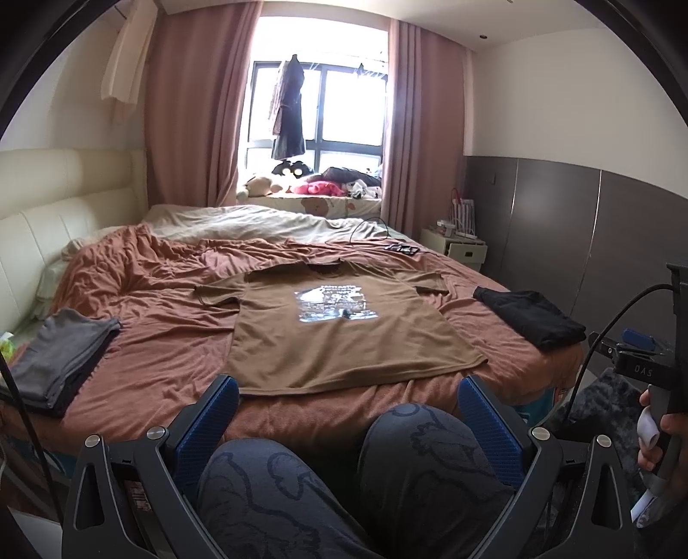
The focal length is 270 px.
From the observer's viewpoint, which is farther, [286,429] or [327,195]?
[327,195]

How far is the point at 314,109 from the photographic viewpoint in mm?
2334

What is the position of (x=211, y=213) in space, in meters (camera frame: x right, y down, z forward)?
(-0.803, -0.509, 1.389)

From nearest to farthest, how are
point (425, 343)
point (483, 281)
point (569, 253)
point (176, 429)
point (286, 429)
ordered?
point (176, 429)
point (286, 429)
point (425, 343)
point (483, 281)
point (569, 253)

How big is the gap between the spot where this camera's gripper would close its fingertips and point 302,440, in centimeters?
27.4

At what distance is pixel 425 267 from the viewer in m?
1.03

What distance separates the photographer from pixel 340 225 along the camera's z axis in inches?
63.53

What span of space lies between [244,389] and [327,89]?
3052 millimetres

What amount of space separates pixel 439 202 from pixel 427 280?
1427 millimetres

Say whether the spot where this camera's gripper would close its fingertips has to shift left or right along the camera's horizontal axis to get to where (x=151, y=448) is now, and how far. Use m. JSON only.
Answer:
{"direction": "left", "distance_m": 0.060}

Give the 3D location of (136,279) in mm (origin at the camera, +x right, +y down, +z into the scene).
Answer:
(-749, -70, 736)

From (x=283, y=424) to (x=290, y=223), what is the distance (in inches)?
48.13

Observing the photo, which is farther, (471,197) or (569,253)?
(471,197)

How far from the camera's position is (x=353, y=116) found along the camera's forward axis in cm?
245.3

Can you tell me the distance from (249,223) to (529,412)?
1396 millimetres

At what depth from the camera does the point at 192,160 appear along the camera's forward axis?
1437 millimetres

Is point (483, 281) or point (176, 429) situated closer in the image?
point (176, 429)

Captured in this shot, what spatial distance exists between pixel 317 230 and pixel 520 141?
1656 mm

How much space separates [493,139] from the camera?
1.66m

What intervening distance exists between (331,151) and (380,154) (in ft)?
1.84

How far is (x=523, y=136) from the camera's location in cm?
136.8

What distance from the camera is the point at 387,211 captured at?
6.534 ft

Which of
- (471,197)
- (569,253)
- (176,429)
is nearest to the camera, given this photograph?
(176,429)

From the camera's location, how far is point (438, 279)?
37.23 inches

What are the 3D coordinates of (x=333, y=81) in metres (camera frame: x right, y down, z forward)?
(-0.136, -2.379, 2.190)

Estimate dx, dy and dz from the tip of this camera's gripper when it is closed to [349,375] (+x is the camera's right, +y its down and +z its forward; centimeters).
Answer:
(0.6, 9.4, 30.8)

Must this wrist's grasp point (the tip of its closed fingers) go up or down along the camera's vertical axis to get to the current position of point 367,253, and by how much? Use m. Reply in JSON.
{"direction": "up", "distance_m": 0.224}
